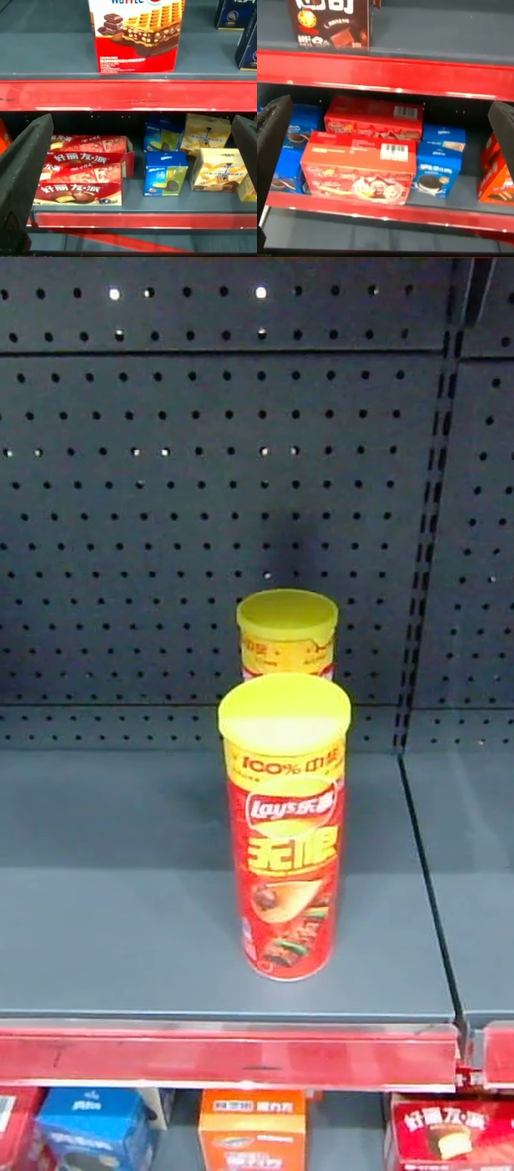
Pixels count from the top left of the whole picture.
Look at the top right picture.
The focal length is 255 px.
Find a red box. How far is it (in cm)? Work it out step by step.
Location: (359, 168)
Opposite edges: (300, 162), (415, 173)
Apparent span = sqrt((415 - 300)^2 + (173 - 162)^2) = 116 px
Real span: about 22.9 cm
Depth = focal length * real span / apparent span = 255 * 22.9 / 116 = 50.3 cm
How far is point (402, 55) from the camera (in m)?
0.295
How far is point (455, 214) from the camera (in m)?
0.594
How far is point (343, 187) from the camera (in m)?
0.559
